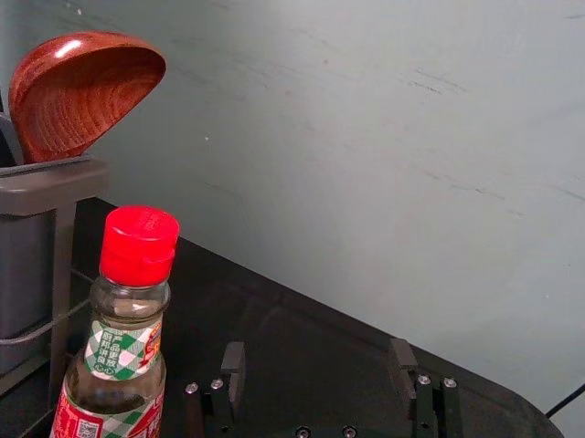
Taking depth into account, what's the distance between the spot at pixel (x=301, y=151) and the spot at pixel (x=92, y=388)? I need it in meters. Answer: 0.564 m
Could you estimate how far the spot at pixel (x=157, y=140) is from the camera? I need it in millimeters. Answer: 764 mm
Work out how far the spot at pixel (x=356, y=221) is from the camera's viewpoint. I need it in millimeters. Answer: 701 mm
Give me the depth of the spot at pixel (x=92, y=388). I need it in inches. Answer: 6.6 in
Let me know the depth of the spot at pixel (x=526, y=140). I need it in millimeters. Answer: 565 mm
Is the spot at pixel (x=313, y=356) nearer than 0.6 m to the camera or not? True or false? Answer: true
